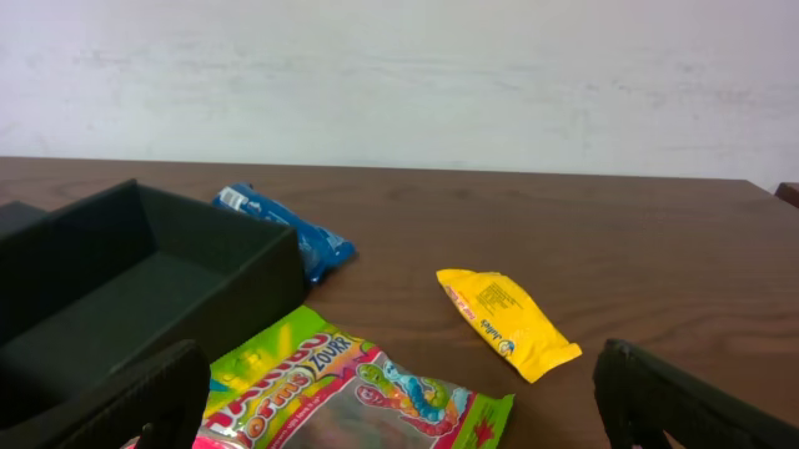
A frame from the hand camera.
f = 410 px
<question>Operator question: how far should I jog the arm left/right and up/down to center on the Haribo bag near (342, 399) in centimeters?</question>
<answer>3.3 centimeters to the left; 12.9 centimeters down</answer>
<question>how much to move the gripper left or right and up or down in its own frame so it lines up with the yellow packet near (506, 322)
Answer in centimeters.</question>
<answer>8.4 centimeters to the right; 12.8 centimeters down</answer>
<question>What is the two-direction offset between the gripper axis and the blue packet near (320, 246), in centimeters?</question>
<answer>7.3 centimeters to the left; 10.9 centimeters down</answer>
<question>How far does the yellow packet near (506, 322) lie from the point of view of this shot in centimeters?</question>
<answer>approx. 31.1 centimeters</answer>
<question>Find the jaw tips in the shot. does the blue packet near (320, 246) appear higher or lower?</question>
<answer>higher</answer>
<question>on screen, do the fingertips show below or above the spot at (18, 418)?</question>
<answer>above</answer>
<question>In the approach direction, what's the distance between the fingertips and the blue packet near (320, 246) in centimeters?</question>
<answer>approx. 26.8 centimeters</answer>
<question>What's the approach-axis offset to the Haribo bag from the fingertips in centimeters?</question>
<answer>approx. 10.7 centimeters</answer>
